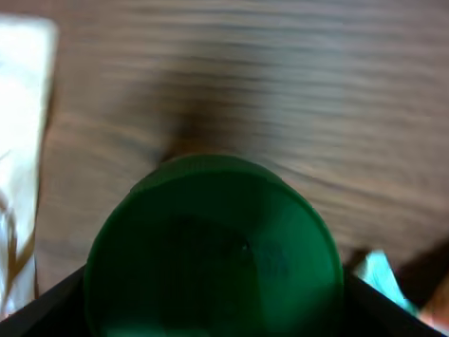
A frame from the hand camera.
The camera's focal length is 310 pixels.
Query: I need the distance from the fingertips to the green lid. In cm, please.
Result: 2.8 centimeters
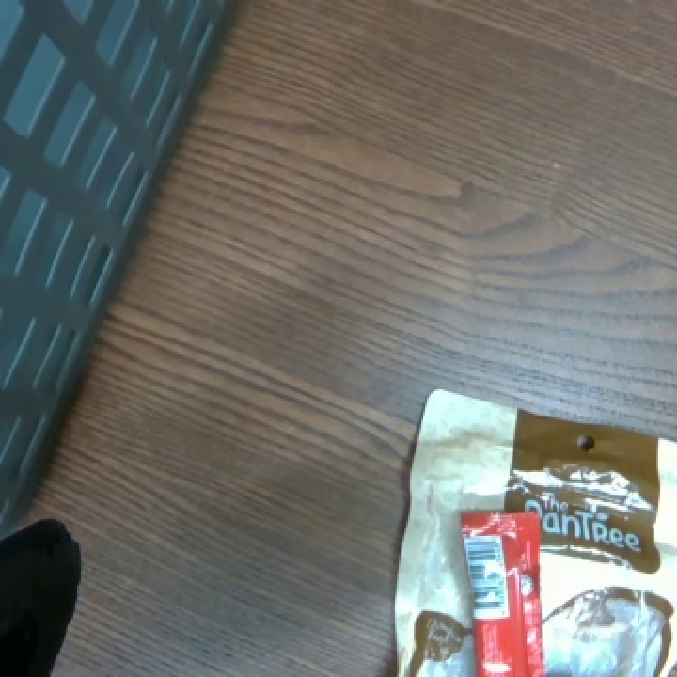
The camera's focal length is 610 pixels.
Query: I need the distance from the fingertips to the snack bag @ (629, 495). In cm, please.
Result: 21.5 centimeters
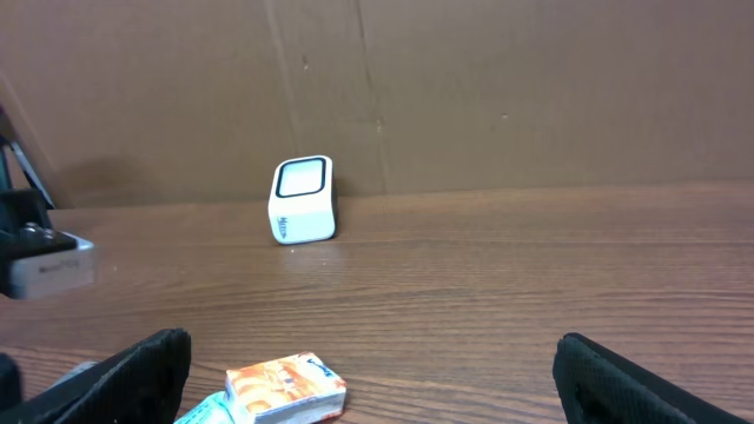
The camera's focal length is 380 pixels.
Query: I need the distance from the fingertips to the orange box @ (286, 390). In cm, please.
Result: 20.1 centimeters
